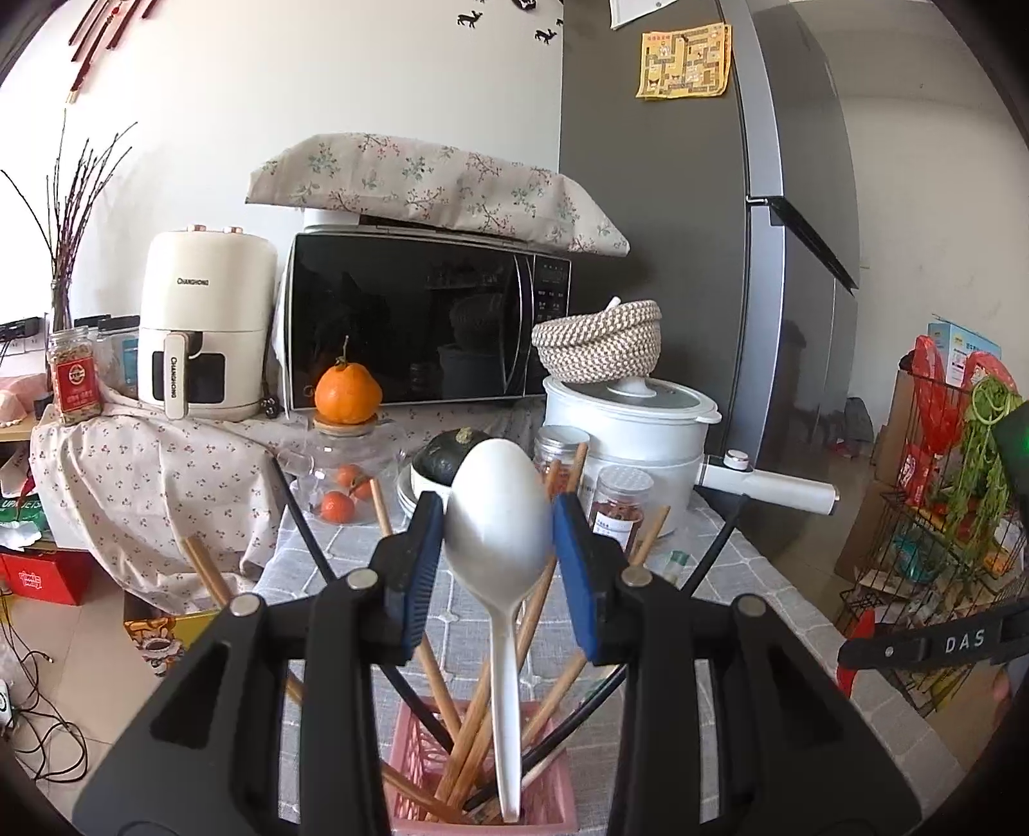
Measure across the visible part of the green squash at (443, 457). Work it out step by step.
Actual size ≈ 7.7 cm
Endpoints: (427, 478), (468, 427)
Size in pixels = √((468 - 427)² + (478 - 427)²) = 65 px
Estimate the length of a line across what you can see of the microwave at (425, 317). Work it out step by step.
Actual size ≈ 25.8 cm
Endpoints: (421, 227), (429, 403)
Size in pixels = √((429 - 421)² + (403 - 227)²) = 176 px
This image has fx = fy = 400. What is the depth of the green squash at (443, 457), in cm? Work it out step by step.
Distance = focal length · actual size / size in pixels = 400 · 7.7 / 65 = 47.4 cm
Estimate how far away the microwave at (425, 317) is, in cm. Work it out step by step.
Distance = focal length · actual size / size in pixels = 400 · 25.8 / 176 = 58.6 cm
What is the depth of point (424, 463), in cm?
46.2
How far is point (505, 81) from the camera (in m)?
0.79
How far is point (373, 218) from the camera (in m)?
0.47
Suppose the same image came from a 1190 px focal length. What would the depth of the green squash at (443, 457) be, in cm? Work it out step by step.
Distance = focal length · actual size / size in pixels = 1190 · 7.7 / 65 = 141.0 cm
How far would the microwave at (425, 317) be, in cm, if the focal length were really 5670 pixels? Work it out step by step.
Distance = focal length · actual size / size in pixels = 5670 · 25.8 / 176 = 831.2 cm
